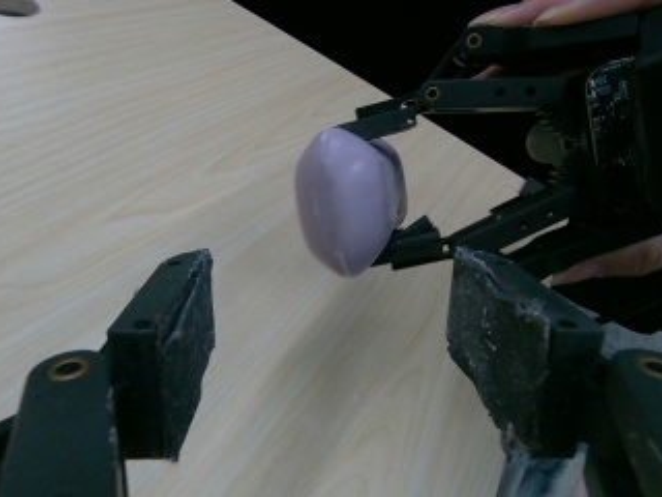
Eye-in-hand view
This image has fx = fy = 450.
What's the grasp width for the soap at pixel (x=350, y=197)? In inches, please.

1.7 in.

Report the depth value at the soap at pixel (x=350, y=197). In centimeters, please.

15.7 cm.

